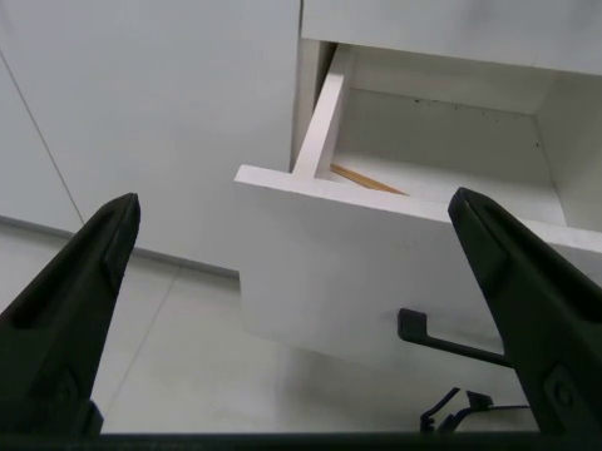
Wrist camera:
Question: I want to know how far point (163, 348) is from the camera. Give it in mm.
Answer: About 726 mm from the camera.

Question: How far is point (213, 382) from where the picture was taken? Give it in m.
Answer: Somewhere near 0.694 m.

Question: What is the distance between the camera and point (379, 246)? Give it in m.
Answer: Estimated at 0.292 m.

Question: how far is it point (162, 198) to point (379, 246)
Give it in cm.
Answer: approx 43.1 cm

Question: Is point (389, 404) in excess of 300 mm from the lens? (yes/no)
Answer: Yes

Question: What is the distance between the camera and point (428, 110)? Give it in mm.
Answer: Estimated at 653 mm.

